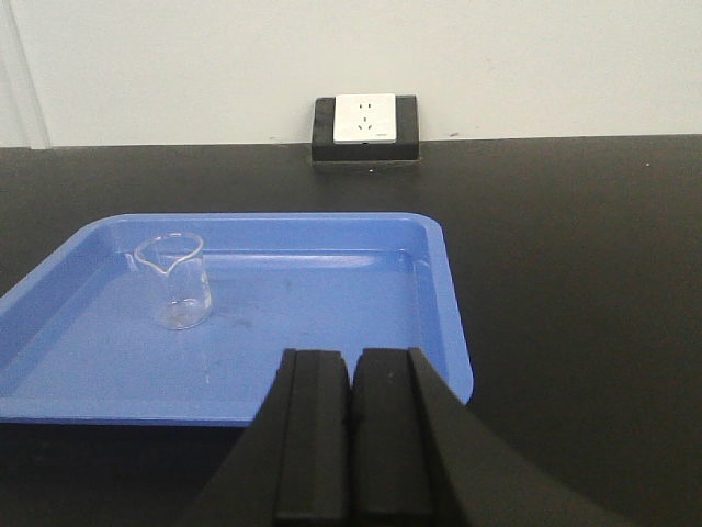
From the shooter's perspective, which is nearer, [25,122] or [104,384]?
[104,384]

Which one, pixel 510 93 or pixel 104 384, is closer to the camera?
pixel 104 384

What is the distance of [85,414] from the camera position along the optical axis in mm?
293

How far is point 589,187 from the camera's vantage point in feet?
2.042

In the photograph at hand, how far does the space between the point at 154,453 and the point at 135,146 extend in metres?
0.619

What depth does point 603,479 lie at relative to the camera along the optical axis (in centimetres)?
28.5

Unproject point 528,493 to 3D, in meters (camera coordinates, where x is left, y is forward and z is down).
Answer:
(-0.022, 0.069, 0.031)

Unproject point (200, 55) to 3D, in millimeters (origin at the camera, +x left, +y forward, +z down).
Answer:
(211, 768, -268)

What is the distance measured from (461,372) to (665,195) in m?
0.423

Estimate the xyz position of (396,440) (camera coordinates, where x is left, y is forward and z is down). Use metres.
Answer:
(-0.007, 0.089, 0.032)

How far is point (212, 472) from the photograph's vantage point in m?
0.290

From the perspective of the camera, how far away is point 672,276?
1.488 feet

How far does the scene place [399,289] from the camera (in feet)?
1.455

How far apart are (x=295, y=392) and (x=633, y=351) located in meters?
0.343

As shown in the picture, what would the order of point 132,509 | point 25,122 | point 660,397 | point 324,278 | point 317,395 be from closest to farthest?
point 317,395 → point 132,509 → point 660,397 → point 324,278 → point 25,122

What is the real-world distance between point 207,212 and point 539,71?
484 millimetres

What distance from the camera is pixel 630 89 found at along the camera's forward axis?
2.457ft

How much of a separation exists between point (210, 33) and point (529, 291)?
0.566 meters

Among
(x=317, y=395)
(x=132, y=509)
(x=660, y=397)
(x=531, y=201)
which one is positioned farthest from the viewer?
(x=531, y=201)

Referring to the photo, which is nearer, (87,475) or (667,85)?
(87,475)

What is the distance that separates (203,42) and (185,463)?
62.4 cm

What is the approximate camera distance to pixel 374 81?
765 mm

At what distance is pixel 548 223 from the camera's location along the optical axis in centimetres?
54.3
